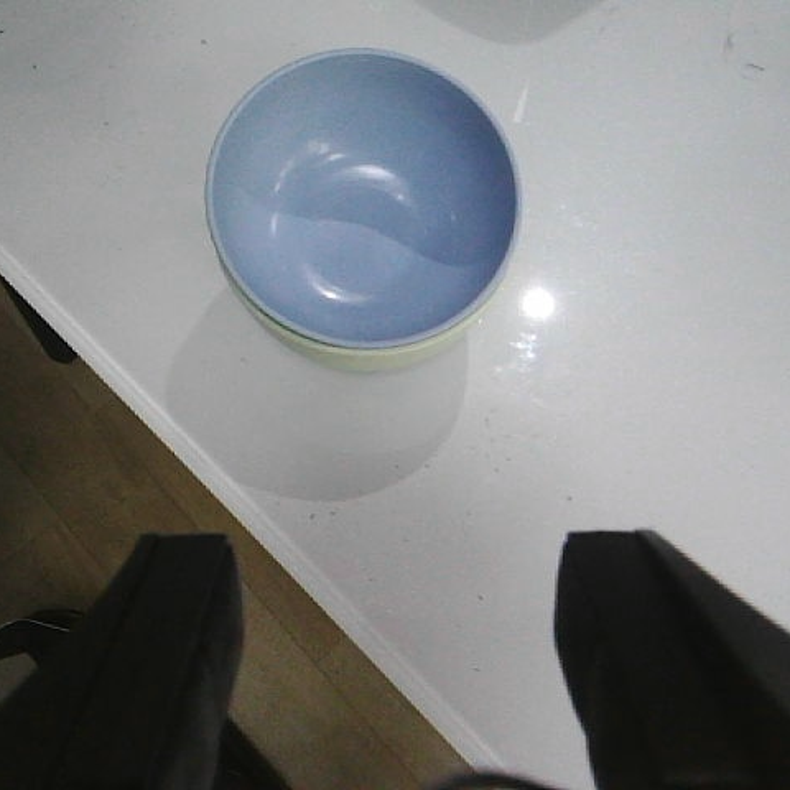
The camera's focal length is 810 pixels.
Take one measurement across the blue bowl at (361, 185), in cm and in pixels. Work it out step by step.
True span ≈ 13.3 cm
Edges: (206, 199), (515, 199)
Apparent span = 515 - 206 = 309 px
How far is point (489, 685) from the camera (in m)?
0.332
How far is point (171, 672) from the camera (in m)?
0.083
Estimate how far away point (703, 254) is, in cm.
42.6
